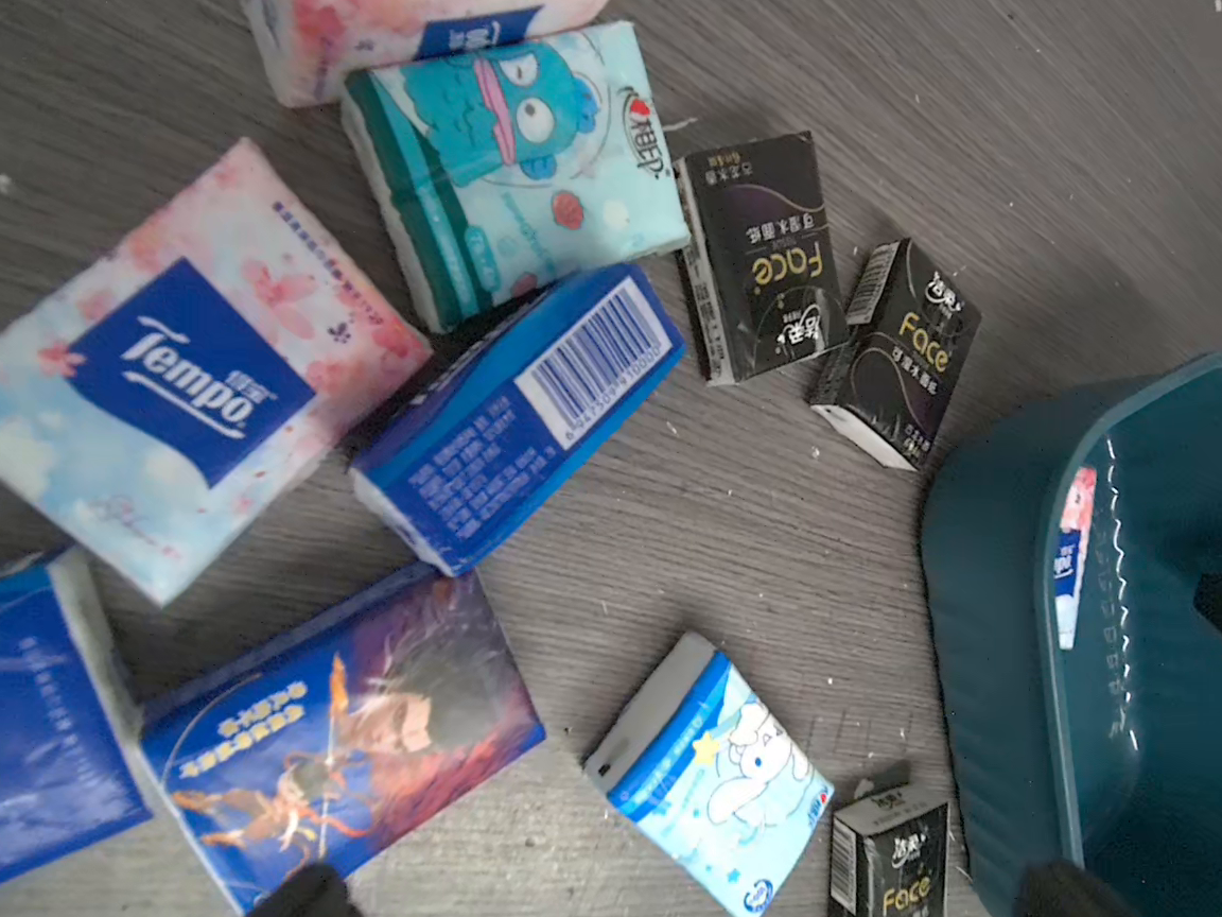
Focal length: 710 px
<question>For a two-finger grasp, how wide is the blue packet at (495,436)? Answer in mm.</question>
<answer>34 mm</answer>
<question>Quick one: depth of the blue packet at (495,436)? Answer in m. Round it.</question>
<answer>0.15 m</answer>
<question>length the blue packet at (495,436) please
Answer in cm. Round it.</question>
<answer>7 cm</answer>
